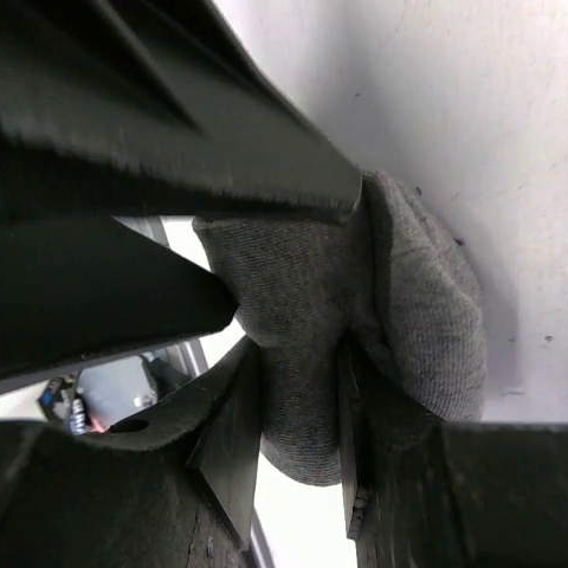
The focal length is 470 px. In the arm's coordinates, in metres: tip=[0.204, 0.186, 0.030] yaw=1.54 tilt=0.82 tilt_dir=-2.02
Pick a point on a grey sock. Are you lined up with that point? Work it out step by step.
Grey sock: at (386, 277)
Spot straight below the gripper: (350, 308)
Gap right in the picture ≈ 0.028 m
Gap up in the picture ≈ 0.035 m
Picture right, in the arm's axes = (cos(yaw), sin(yaw)) = (cos(1.54), sin(1.54)) = (0.031, 1.000)
Picture up, in the arm's axes = (-sin(yaw), cos(yaw)) = (-1.000, 0.031)
Move = gap right * picture right + gap up * picture up = 0.028 * (0.031, 1.000) + 0.035 * (-1.000, 0.031) = (-0.034, 0.029) m
Target = tip + move = (0.204, 0.186) + (-0.034, 0.029) = (0.170, 0.215) m
Distance to move = sqrt((-0.034)^2 + 0.029^2) = 0.045 m
Lined up (within 0.02 m)? 0.045 >= 0.02, so no
